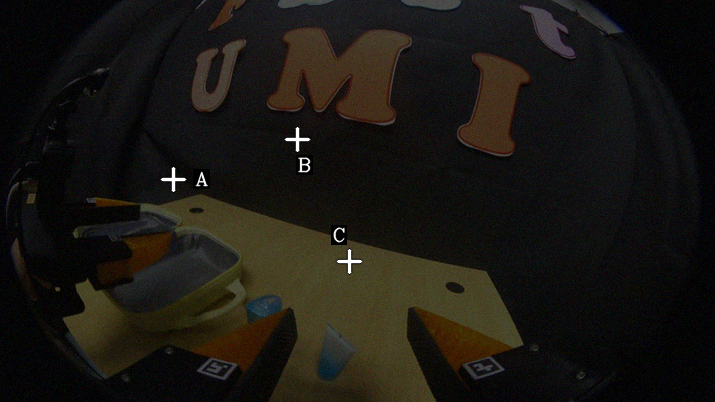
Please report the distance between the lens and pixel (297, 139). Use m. 0.612 m.
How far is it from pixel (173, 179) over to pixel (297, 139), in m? 0.649 m.
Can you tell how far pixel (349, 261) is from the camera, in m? 0.586 m.
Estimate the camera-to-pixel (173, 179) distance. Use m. 0.784 m.
